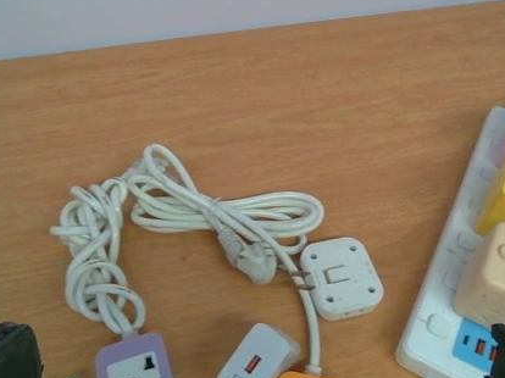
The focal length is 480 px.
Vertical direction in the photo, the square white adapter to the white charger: down.
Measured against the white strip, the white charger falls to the left in the image.
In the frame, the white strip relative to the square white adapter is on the right.
